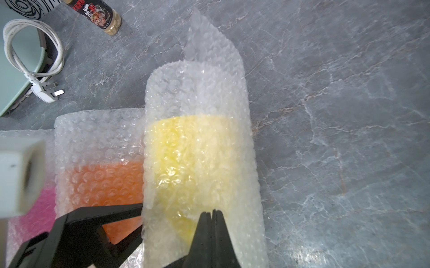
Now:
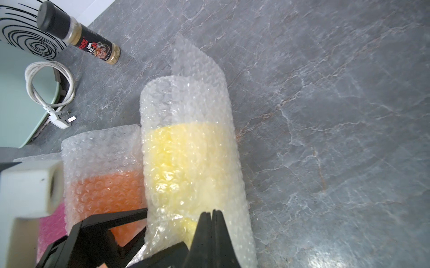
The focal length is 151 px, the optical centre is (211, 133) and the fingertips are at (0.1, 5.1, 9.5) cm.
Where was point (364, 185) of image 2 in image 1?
[387, 192]
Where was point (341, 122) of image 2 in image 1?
[369, 124]
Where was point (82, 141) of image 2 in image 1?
[82, 121]
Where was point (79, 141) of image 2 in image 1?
[79, 121]
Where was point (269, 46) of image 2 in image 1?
[296, 34]
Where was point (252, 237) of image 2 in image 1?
[265, 237]
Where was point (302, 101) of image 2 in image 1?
[328, 97]
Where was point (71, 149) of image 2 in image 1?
[67, 129]
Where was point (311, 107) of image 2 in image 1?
[338, 106]
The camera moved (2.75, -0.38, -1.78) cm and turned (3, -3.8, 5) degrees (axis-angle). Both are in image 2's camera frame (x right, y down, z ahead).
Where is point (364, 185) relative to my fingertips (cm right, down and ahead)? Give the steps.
In image 1: (387, 192)
Lens distortion: small
Without the rotation = (387, 192) rotated by (-3, 3.8, -5) degrees = (422, 189)
Parallax in x = 422 − 364 = 58 px
Pixels from centre = 422 − 211 = 211 px
Depth = (focal length × move right − pixels from centre × move ahead) ÷ parallax = (151 × 2.75 − 211 × (-1.78)) ÷ 58 = (415.25 − (-375.58)) ÷ 58 = 790.83 ÷ 58 = 13.6 cm
Right of the camera ≈ 13.9 cm
Down from the camera ≈ 4.4 cm
From the fingertips = (right, down, depth) − fingertips = (13.9, 4.4, 13.6) − (0.1, 5.1, 9.5) = (13.8, -0.7, 4.1) cm
Between the fingers? no
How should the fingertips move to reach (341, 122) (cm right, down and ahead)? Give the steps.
In image 1: (369, 124)
Lens distortion: small
Without the rotation = (369, 124) rotated by (-3, 3.8, -5) degrees = (390, 116)
Parallax in x = 390 − 341 = 49 px
Pixels from centre = 390 − 211 = 179 px
Depth = (focal length × move right − pixels from centre × move ahead) ÷ parallax = (151 × 2.75 − 179 × (-1.78)) ÷ 49 = (415.25 − (-318.62)) ÷ 49 = 733.87 ÷ 49 = 15.0 cm
Right of the camera = (x − centre x) × depth ÷ focal length = (341 − 211) × 15.0 ÷ 151 = 12.9 cm
Down from the camera = (y − centre y) × depth ÷ focal length = (122 − 133) × 15.0 ÷ 151 = -1.1 cm
From the fingertips = (right, down, depth) − fingertips = (12.9, -1.1, 15.0) − (0.1, 5.1, 9.5) = (12.8, -6.2, 5.5) cm
Between the fingers? no
